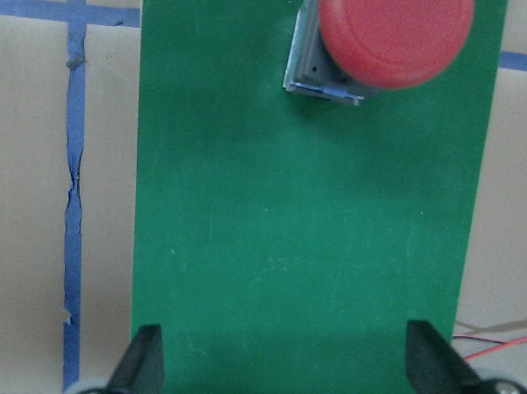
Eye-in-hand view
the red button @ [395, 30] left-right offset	3.0 centimeters right
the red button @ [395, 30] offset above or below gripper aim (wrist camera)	10.8 centimeters up
